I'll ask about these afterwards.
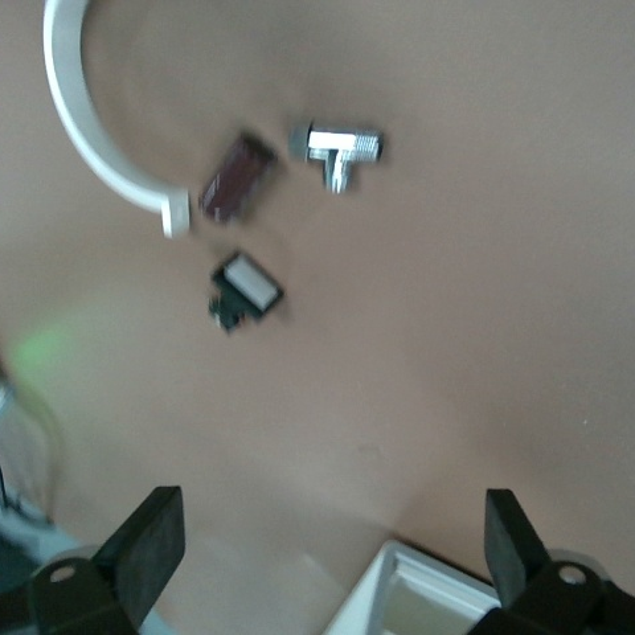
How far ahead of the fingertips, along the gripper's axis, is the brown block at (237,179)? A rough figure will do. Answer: Roughly 19 cm.
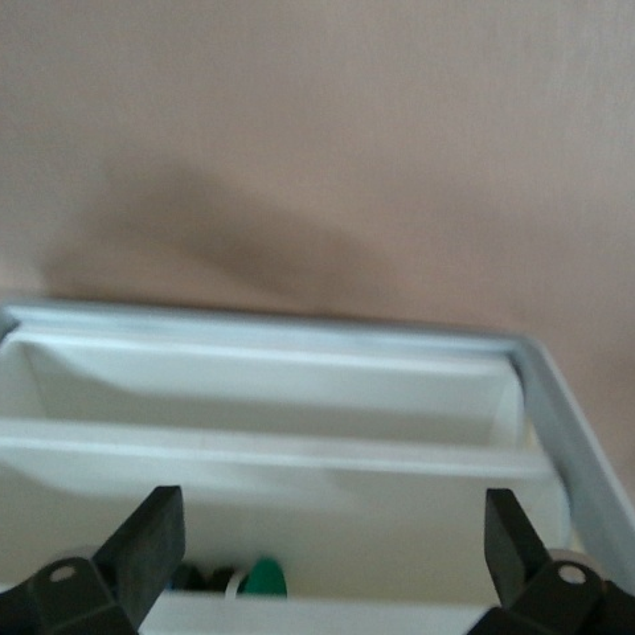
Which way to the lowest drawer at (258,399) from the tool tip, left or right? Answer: Left.
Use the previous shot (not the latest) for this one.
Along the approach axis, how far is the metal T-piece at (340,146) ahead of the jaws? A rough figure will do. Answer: Roughly 17 cm.
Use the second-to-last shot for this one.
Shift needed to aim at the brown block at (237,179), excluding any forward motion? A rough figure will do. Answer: Left by 8 cm, up by 14 cm.
